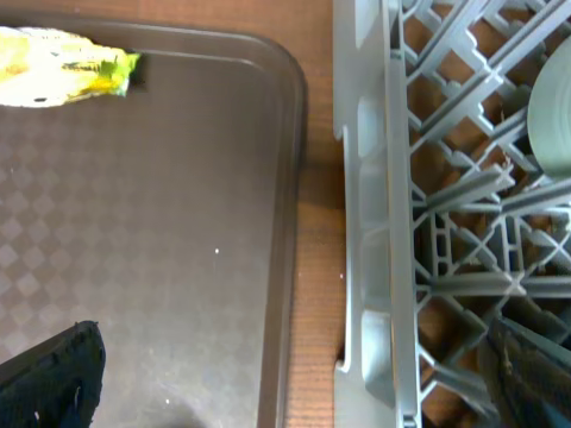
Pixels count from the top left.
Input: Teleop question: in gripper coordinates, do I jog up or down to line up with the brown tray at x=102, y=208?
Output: down
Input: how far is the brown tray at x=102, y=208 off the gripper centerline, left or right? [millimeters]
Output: 124 to the left
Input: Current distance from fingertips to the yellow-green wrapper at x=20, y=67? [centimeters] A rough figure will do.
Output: 28
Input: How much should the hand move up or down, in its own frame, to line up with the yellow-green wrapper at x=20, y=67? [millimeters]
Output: 53 up
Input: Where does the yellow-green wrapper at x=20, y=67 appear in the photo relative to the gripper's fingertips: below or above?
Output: above
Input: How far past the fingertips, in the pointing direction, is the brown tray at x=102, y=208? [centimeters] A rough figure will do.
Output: 16
